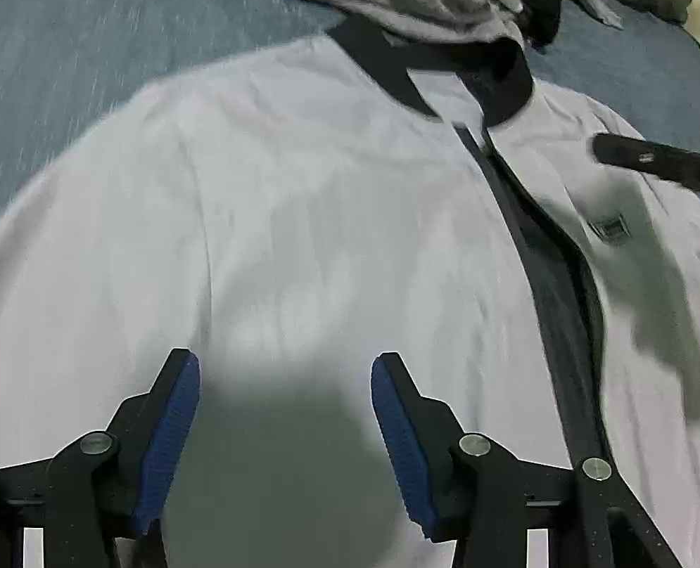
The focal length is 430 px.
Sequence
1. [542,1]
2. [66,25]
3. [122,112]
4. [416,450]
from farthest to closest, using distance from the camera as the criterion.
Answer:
[542,1], [66,25], [122,112], [416,450]

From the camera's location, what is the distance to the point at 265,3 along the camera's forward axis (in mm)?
342

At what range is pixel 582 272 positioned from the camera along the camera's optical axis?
0.27m

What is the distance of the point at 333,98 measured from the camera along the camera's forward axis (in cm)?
27.0

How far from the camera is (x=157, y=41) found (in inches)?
11.26

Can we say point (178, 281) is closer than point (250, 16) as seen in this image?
Yes

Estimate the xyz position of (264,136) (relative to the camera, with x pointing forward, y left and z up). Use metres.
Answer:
(0.235, 0.048, 0.084)

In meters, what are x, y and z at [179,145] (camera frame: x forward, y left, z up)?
(0.216, 0.093, 0.076)

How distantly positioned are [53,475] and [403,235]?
0.681ft

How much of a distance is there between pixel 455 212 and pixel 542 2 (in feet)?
1.27

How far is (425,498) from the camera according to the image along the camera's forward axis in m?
0.07

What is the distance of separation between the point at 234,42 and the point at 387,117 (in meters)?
0.15

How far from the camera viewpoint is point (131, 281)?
17.9 cm

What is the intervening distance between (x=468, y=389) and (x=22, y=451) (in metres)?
0.21

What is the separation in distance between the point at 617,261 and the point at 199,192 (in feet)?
1.00

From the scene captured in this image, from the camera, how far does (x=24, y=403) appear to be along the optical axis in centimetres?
14.9

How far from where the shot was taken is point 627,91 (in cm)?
49.3

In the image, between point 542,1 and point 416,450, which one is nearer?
point 416,450

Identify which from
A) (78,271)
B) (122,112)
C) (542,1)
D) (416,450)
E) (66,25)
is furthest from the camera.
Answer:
(542,1)

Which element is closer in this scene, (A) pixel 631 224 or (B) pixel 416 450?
(B) pixel 416 450

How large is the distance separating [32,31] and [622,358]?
0.55 m

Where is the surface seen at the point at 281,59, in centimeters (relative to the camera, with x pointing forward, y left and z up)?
(27.3, 4.5, 15.7)

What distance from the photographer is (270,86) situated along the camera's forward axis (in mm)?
255
